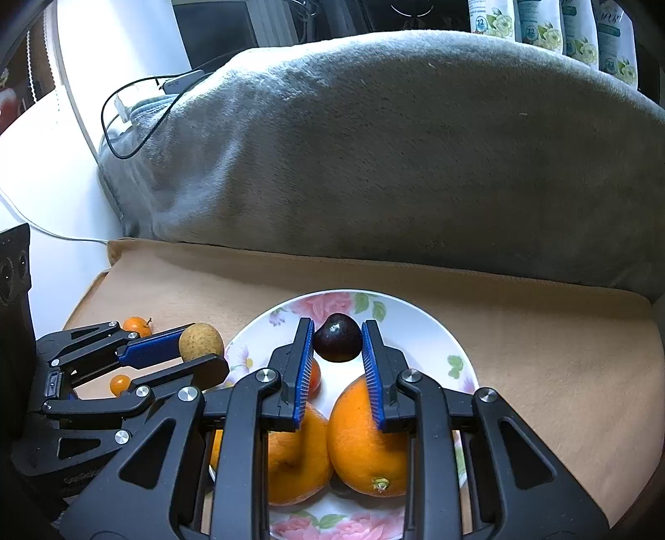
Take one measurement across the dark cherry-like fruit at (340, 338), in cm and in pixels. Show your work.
True span ≈ 2.4 cm
Edges: (323, 359), (355, 321)
Apparent span = √((355 − 323)² + (359 − 321)²) = 50 px
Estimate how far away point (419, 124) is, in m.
0.12
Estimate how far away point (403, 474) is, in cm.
7.1
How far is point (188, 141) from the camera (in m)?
0.18
